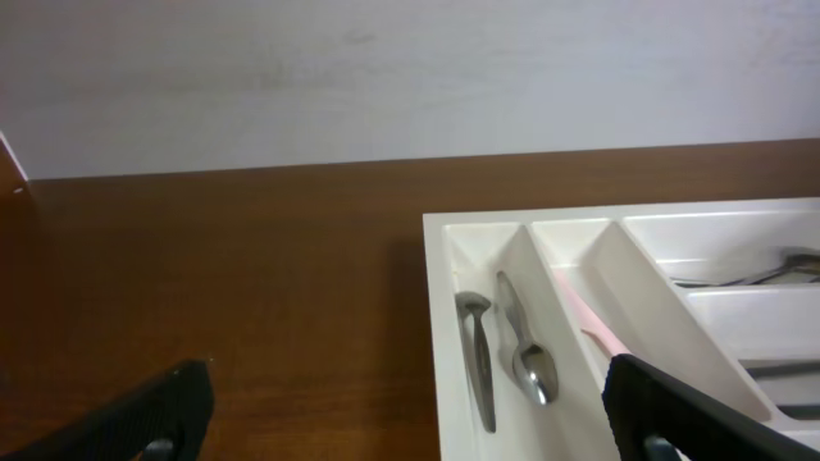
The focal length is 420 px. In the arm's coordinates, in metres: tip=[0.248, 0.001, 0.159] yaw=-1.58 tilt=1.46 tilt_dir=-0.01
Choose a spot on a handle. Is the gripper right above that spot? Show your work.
Handle: pixel (482, 350)
Going straight down, the gripper lands: below the picture
Error right in the picture ≈ 0.047 m
Error up in the picture ≈ 0.149 m
Picture right, in the arm's axes = (cos(yaw), sin(yaw)) = (cos(-1.58), sin(-1.58)) = (-0.009, -1.000)
Picture up, in the arm's axes = (-sin(yaw), cos(yaw)) = (1.000, -0.009)
Move = error right × picture right + error up × picture up = 0.047 × (-0.009, -1.000) + 0.149 × (1.000, -0.009) = (0.149, -0.048) m
Target = tip + move = (0.248, 0.001) + (0.149, -0.048) = (0.397, -0.047) m
Distance to move = √(0.149² + (-0.048)²) = 0.157 m
Lined up (within 0.02 m)? 0.157 ≥ 0.02, so no
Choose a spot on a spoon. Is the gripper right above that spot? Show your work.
Spoon: pixel (533, 364)
Going straight down, the gripper lands: below the picture
Error right in the picture ≈ 0.079 m
Error up in the picture ≈ 0.130 m
Picture right, in the arm's axes = (cos(yaw), sin(yaw)) = (cos(-1.58), sin(-1.58)) = (-0.009, -1.000)
Picture up, in the arm's axes = (-sin(yaw), cos(yaw)) = (1.000, -0.009)
Move = error right × picture right + error up × picture up = 0.079 × (-0.009, -1.000) + 0.130 × (1.000, -0.009) = (0.129, -0.080) m
Target = tip + move = (0.248, 0.001) + (0.129, -0.080) = (0.377, -0.079) m
Distance to move = √(0.129² + (-0.080)²) = 0.152 m
Lined up (within 0.02 m)? 0.152 ≥ 0.02, so no
